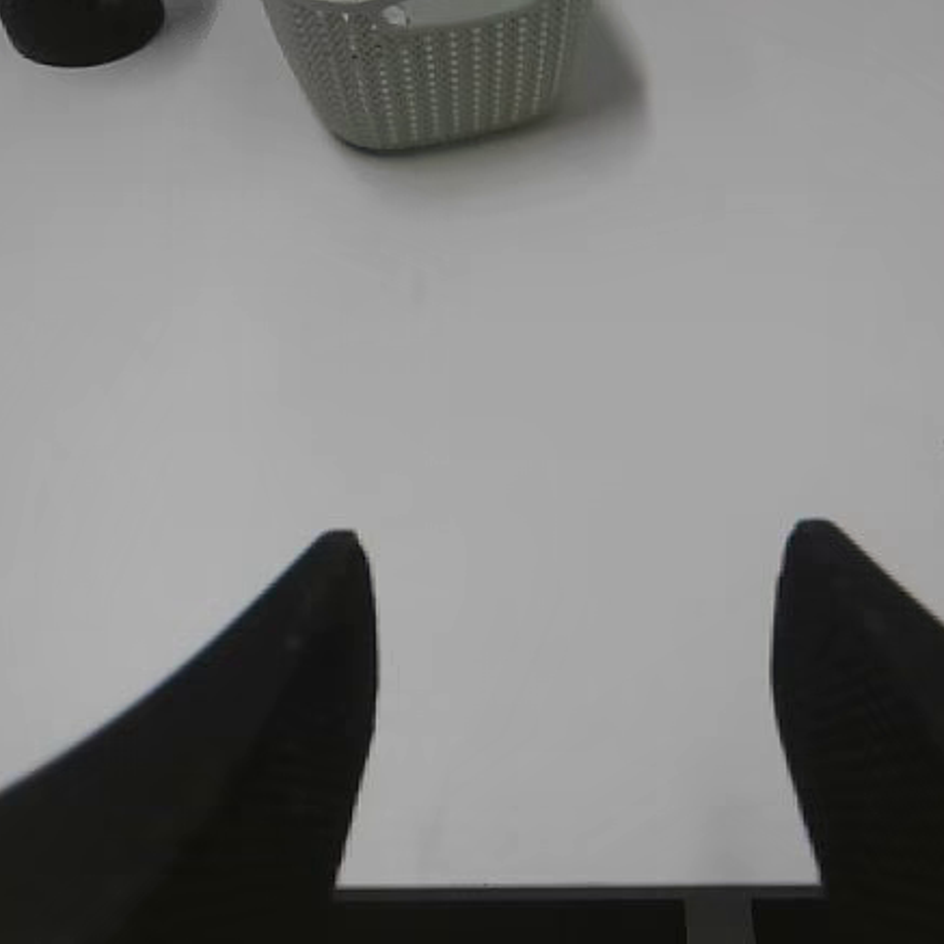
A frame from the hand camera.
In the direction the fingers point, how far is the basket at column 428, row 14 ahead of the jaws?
387 mm
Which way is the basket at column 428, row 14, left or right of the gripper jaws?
left
